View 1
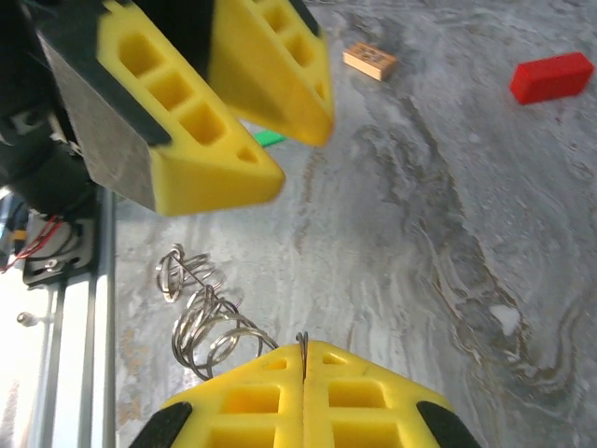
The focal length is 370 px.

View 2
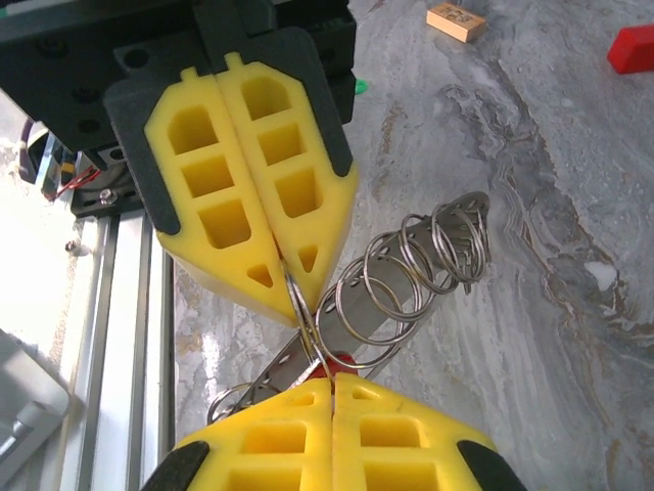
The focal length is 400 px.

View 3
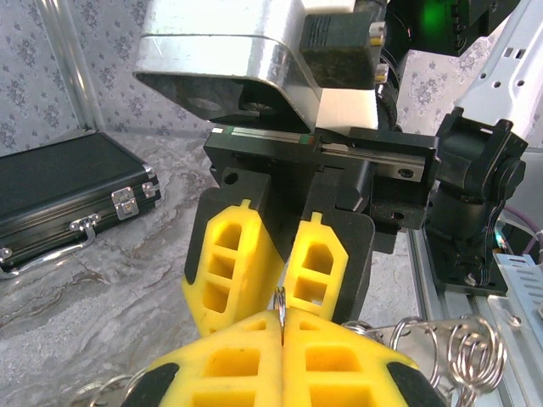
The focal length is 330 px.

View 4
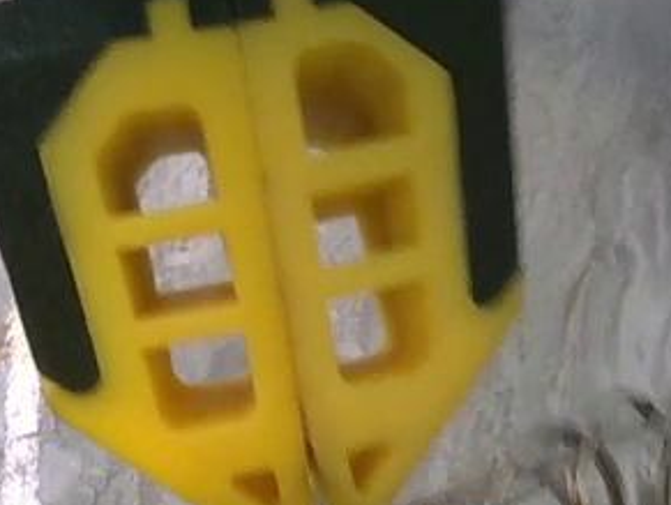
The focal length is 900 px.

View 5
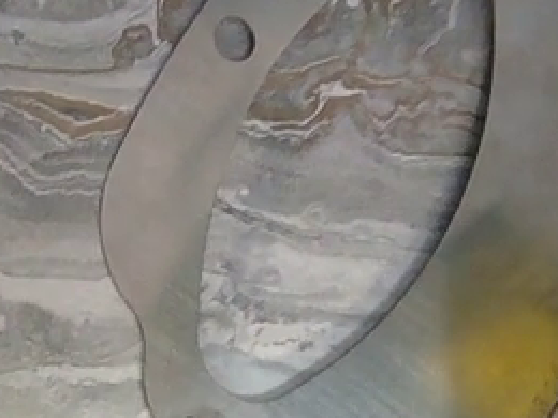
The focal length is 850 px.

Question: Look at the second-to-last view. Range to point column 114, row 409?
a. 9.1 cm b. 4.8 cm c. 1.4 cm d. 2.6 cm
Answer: a

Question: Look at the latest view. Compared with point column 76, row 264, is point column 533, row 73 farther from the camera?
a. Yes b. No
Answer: a

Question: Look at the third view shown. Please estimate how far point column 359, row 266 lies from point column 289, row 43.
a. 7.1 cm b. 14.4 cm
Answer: a

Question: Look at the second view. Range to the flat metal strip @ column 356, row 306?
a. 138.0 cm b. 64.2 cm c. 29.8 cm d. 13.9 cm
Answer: d

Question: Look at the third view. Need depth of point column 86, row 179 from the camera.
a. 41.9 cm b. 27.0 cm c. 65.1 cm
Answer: a

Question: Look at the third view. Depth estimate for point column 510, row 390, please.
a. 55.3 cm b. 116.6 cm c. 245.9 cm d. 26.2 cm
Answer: d

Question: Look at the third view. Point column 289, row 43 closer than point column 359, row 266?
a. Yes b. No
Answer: a

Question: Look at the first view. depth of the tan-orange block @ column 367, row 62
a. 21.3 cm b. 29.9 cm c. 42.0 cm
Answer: c

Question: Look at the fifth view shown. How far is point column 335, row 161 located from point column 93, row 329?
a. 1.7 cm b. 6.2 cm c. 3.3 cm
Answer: b

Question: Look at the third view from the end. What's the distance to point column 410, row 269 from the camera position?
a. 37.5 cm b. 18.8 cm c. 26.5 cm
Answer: a

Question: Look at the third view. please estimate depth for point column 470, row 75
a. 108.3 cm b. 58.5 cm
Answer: b

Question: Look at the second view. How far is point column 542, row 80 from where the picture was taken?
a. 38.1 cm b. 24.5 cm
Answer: a

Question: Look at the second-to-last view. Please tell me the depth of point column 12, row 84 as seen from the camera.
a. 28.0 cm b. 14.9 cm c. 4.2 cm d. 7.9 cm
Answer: d

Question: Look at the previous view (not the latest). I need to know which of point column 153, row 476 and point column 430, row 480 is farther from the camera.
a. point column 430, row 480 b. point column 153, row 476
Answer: a

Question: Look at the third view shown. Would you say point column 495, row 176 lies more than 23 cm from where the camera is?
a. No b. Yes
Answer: b

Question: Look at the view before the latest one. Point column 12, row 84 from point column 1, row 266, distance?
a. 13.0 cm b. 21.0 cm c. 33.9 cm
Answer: b

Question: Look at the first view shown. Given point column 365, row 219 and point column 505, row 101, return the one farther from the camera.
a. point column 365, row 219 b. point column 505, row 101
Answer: b

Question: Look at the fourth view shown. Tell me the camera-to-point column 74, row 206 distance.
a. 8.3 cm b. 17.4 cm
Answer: a

